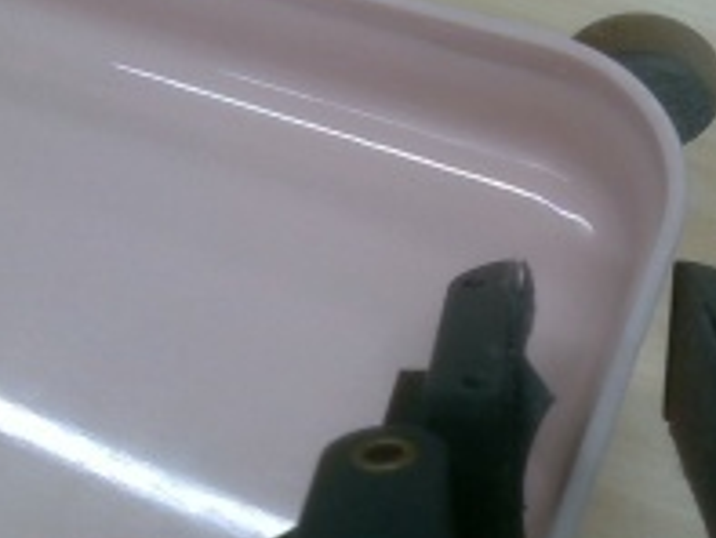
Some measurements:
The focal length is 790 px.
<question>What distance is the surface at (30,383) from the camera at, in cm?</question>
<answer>Approximately 19.2cm.</answer>
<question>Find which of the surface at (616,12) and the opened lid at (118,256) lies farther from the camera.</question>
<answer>That's the surface at (616,12).</answer>
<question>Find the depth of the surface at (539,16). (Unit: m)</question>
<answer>The camera is 0.237m from the surface at (539,16).</answer>
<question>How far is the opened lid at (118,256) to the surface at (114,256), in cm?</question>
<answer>About 0.1cm apart.</answer>
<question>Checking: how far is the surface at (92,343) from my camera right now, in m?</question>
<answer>It's roughly 0.191m from the lens.</answer>
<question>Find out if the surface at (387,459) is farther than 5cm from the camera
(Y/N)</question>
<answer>Y</answer>
